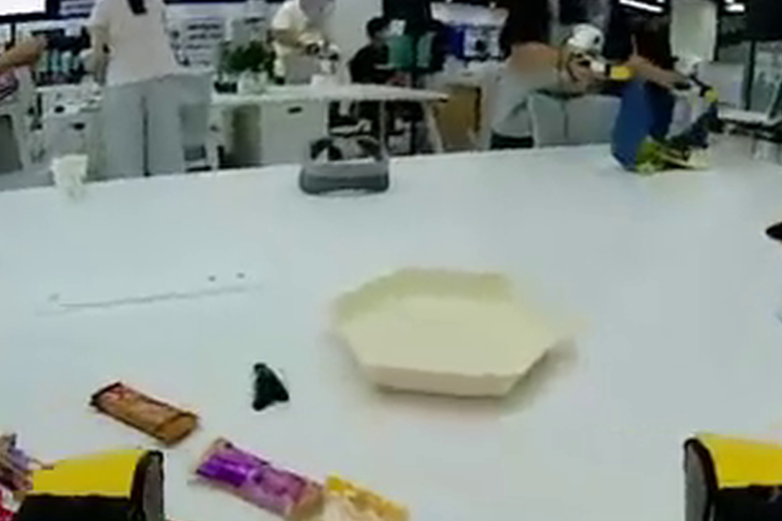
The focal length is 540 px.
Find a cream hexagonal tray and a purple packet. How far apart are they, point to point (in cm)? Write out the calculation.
Cream hexagonal tray: at (428, 330), depth ≈ 49.6 cm
Purple packet: at (274, 489), depth ≈ 27.7 cm
Difference across the image ≈ 10.5 cm
Depth difference = 49.6 − 27.7 = 21.9 cm
Straight-line distance = √(difference across the image² + depth difference²) = √(10.5² + 21.9²) = 24.3 cm
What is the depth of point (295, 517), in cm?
26.8
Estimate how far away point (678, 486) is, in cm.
29.2
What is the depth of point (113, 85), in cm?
206.6
